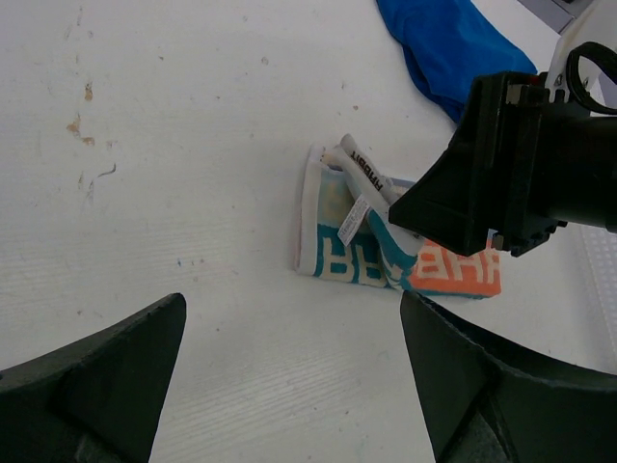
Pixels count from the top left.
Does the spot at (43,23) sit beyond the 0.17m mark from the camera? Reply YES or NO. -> YES
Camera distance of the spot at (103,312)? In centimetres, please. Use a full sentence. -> The range from the camera to the spot at (103,312) is 27.7cm.
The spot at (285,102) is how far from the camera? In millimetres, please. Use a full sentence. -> Looking through the camera, the spot at (285,102) is about 375mm away.
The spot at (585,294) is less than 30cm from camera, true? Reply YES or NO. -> NO
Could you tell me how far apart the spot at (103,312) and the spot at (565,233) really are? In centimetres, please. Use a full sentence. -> The vector from the spot at (103,312) to the spot at (565,233) has a length of 58.5cm.
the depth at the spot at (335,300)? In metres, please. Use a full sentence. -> The distance from the camera to the spot at (335,300) is 0.362m.
